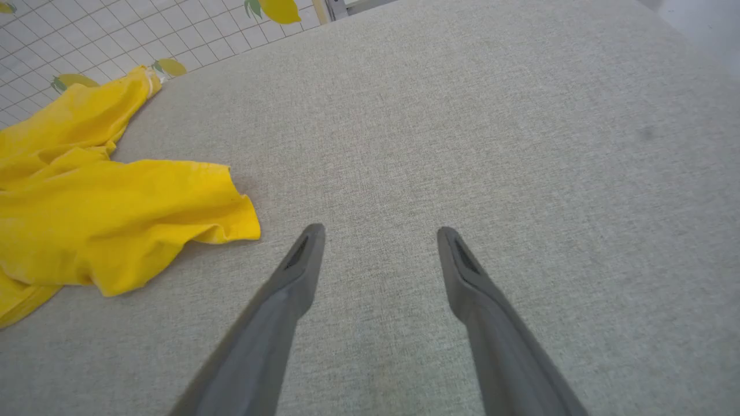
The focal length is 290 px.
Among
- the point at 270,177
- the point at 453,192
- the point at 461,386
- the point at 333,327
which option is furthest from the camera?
the point at 270,177

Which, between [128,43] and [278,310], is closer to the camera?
[278,310]

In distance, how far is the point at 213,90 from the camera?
10.38 inches

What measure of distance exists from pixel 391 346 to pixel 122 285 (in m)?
0.16

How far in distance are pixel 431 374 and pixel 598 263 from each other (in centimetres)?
9.6

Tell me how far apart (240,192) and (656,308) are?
0.23m

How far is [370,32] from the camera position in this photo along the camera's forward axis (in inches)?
10.19

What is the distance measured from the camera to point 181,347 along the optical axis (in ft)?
0.50

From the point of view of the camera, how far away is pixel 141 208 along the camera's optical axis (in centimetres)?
16.4

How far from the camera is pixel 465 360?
122 mm

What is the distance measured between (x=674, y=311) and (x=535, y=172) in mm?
88

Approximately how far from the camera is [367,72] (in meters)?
0.23

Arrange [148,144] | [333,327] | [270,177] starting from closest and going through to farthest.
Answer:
[333,327] → [270,177] → [148,144]

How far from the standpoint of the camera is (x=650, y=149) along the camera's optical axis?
0.16m

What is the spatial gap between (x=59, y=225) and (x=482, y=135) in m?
0.27

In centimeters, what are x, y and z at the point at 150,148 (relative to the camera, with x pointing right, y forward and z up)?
(-18.6, 23.5, 4.9)

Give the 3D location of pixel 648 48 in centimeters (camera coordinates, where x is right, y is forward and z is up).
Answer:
(20.4, 19.8, 11.6)

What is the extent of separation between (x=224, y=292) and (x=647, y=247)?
220 mm

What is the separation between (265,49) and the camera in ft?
0.95

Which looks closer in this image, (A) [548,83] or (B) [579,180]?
(B) [579,180]

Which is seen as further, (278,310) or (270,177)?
(270,177)

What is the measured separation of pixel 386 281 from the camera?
0.14 m

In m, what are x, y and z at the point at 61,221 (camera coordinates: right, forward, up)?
(-0.194, 0.170, -0.010)
